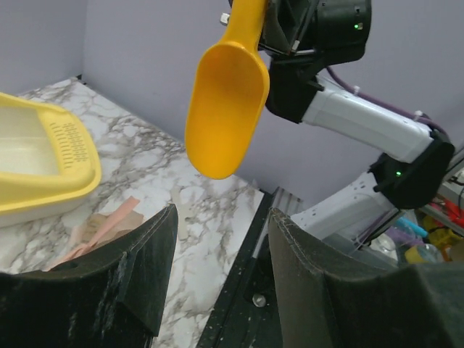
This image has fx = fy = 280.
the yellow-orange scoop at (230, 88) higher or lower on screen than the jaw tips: higher
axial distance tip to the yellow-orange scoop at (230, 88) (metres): 0.116
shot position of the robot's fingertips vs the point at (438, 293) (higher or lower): higher
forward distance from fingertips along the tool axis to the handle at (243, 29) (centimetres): 11.7
